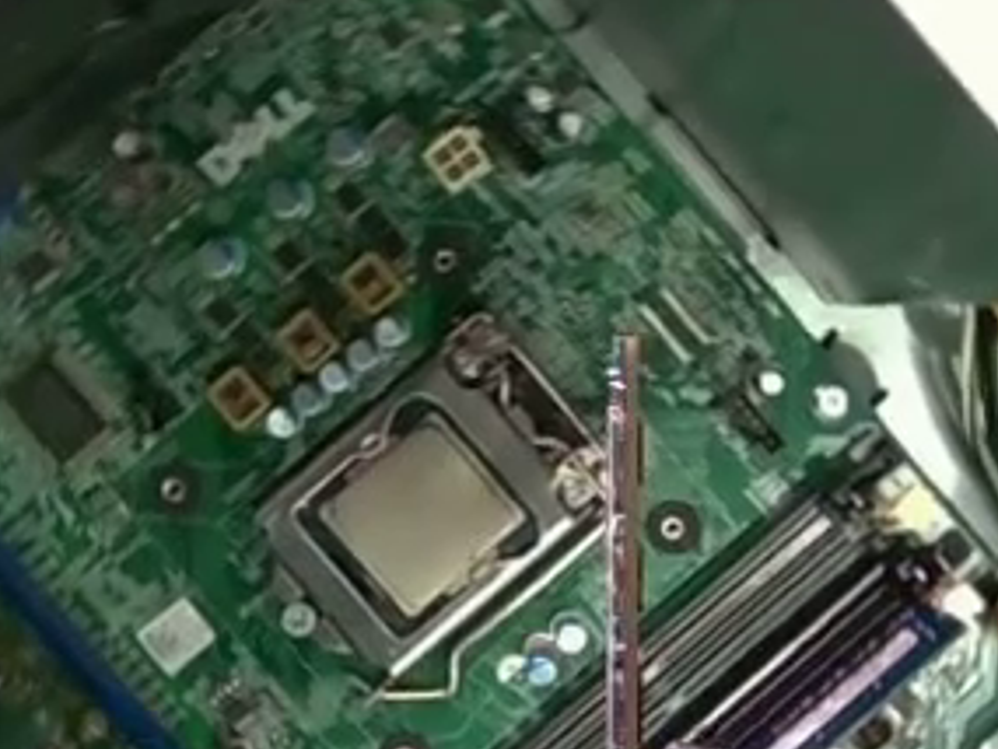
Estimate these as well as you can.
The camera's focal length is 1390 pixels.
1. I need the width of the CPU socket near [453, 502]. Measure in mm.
67
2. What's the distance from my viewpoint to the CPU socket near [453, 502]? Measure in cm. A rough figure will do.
29
